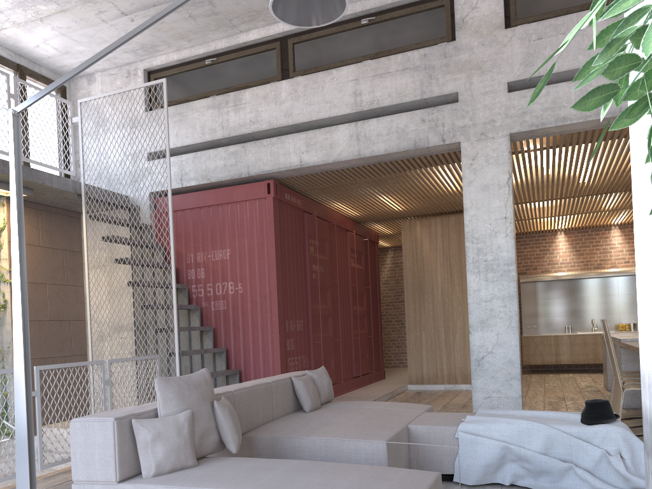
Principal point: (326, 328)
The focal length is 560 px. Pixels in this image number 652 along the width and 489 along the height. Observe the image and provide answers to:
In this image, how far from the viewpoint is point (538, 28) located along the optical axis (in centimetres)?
595

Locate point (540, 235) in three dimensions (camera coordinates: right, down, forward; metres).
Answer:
(5.11, -2.21, 13.32)

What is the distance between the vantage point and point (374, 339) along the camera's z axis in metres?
11.3

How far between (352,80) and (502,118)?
1855 millimetres

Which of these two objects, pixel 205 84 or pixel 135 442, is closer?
pixel 135 442

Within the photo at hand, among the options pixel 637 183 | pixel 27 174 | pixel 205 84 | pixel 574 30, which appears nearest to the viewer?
pixel 574 30

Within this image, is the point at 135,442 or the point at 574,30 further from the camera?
the point at 135,442

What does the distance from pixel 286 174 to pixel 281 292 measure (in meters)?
1.54

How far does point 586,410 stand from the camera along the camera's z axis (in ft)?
13.2

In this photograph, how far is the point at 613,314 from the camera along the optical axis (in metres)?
12.4

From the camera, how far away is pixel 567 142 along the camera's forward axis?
650 centimetres

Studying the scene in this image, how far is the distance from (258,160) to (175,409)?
15.5 ft

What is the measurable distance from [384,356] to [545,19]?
9.71 meters

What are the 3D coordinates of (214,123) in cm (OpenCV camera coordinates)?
(-148, -273, 745)

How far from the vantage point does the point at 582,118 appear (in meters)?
5.81

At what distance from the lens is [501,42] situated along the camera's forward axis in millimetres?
6089

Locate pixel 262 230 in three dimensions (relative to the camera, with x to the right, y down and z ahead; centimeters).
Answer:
(-83, -129, 735)

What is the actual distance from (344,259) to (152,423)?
7.01 m

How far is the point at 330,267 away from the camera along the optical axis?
9202mm

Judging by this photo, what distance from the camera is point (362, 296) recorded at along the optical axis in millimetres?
10678

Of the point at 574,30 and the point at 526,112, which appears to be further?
the point at 526,112

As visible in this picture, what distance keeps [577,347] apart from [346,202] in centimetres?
642

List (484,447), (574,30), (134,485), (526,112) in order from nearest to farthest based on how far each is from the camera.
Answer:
(574,30) < (134,485) < (484,447) < (526,112)
